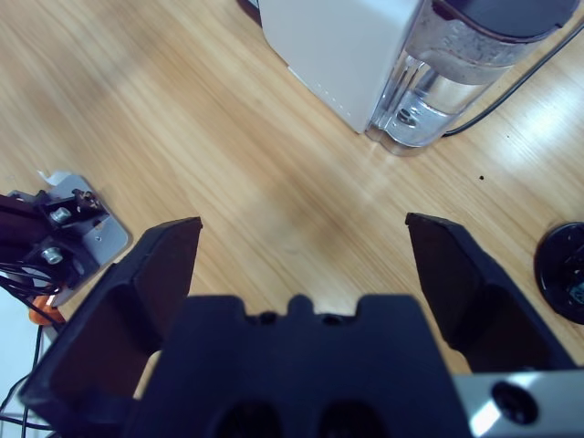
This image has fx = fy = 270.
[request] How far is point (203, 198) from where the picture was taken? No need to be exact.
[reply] 30 centimetres.
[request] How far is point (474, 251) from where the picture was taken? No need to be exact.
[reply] 8 centimetres.
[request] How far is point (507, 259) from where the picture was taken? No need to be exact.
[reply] 29 centimetres.
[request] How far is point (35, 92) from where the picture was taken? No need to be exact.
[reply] 33 centimetres.
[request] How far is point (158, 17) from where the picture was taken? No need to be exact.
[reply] 34 centimetres.
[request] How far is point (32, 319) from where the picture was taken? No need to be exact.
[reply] 26 centimetres.
